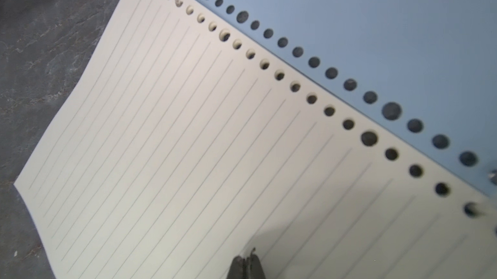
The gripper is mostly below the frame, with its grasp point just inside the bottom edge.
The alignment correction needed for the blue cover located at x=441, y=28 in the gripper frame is 7 centimeters to the right and 9 centimeters up.
